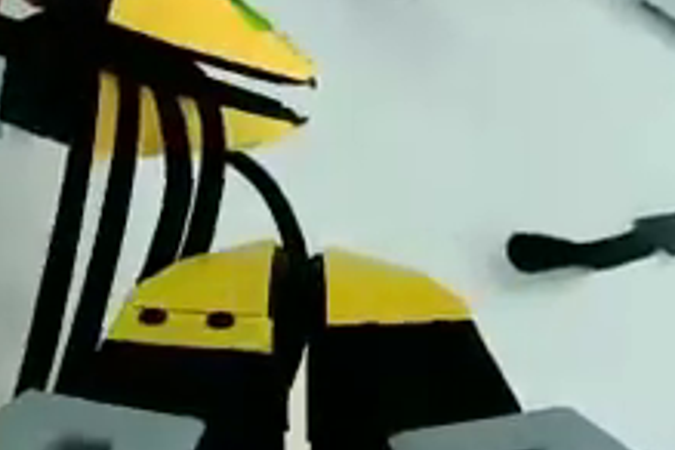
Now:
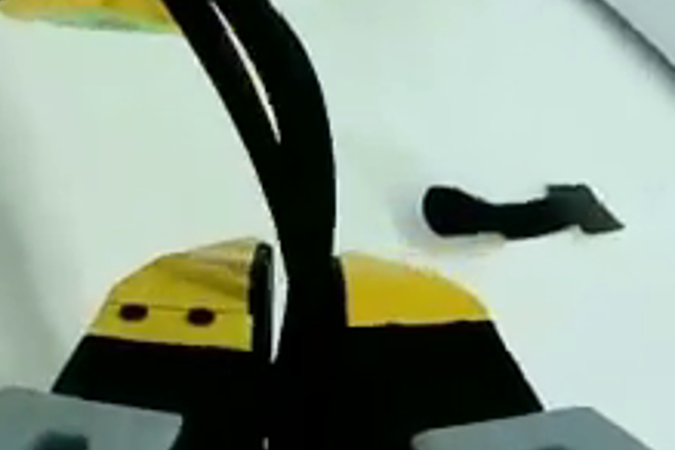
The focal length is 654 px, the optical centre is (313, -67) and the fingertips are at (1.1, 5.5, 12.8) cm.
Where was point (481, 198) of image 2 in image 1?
[566, 239]
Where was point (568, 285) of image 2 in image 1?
[655, 305]
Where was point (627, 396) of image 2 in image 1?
out of view
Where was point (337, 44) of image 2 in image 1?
[432, 131]
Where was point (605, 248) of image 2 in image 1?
out of view
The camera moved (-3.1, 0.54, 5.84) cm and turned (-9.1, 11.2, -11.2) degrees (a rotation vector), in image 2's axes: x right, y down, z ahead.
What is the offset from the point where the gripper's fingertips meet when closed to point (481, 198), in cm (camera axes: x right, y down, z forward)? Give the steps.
In image 1: (566, 239)
Lens distortion: too large to triangulate
Depth ≈ 25.3 cm
Right of the camera ≈ 7.1 cm
Down from the camera ≈ 11.2 cm
From the fingertips = (right, down, depth) - fingertips = (7.1, 11.2, 25.3) - (1.1, 5.5, 12.8) = (6.0, 5.7, 12.5) cm
Would closing now pinch that exact spot? no
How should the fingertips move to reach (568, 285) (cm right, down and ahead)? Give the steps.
In image 1: (655, 305)
Lens distortion: too large to triangulate
Depth ≈ 22.5 cm
Right of the camera ≈ 10.4 cm
Down from the camera ≈ 14.4 cm
From the fingertips = (right, down, depth) - fingertips = (10.4, 14.4, 22.5) - (1.1, 5.5, 12.8) = (9.3, 8.9, 9.7) cm
Would closing now pinch that exact spot? no
